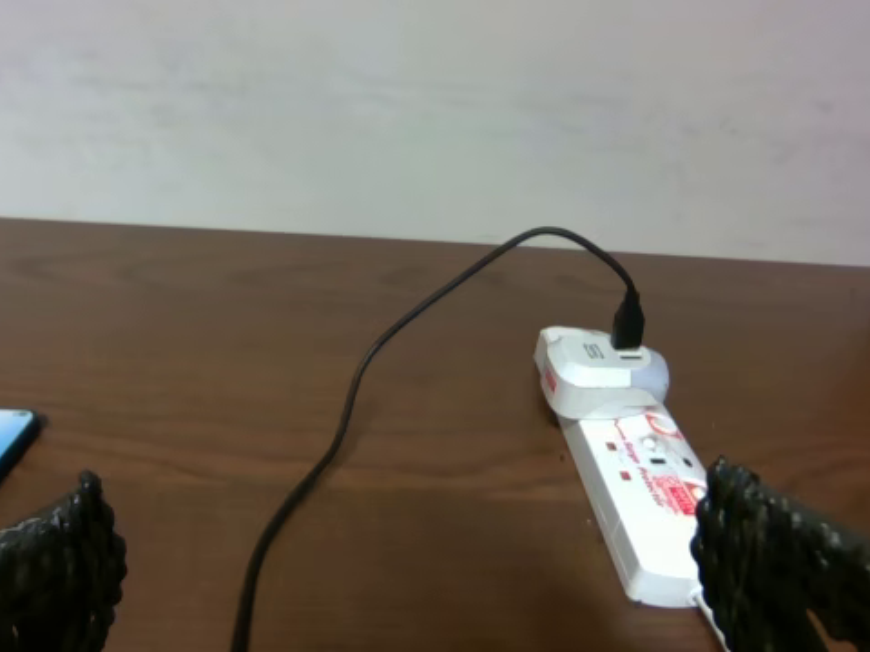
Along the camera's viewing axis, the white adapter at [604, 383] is 33.1 centimeters out.
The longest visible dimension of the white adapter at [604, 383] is 15.5 centimeters.
